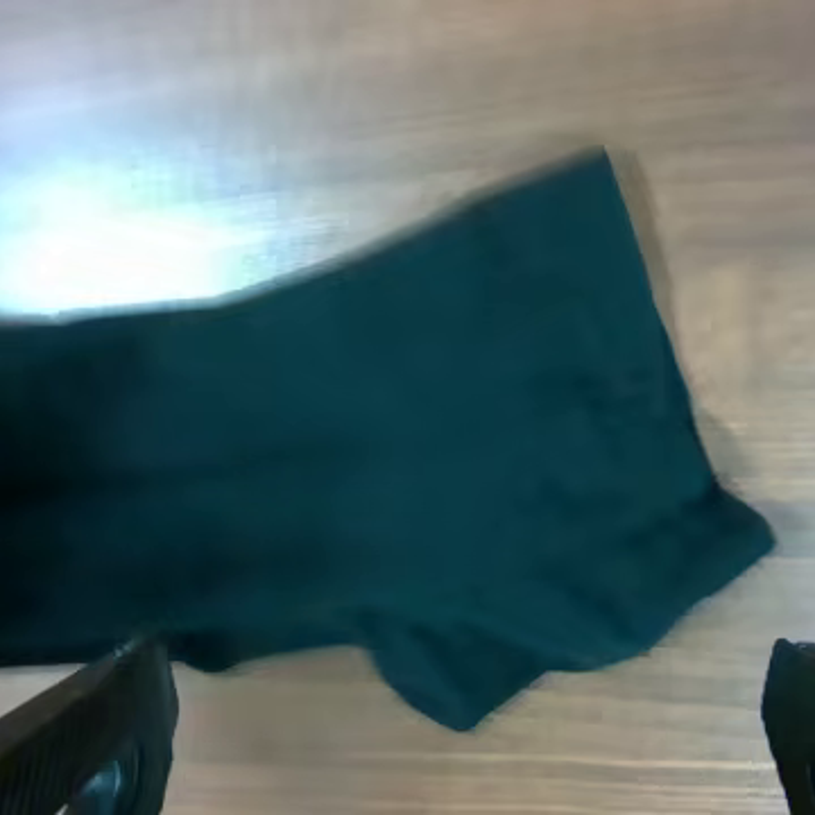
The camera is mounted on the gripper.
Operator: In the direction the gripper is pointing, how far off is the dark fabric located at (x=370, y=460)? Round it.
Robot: 0.23 meters
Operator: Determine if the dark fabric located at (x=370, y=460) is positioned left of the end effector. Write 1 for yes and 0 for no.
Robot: 1
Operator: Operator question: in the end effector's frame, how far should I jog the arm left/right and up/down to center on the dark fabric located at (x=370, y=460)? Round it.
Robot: 0.06 meters to the left, 0.10 meters down
